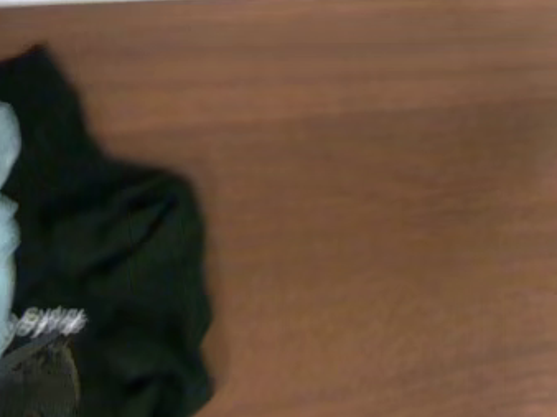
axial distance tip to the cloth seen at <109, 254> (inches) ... 10
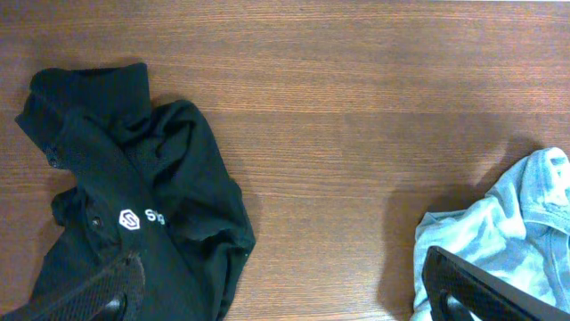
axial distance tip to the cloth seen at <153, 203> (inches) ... 7
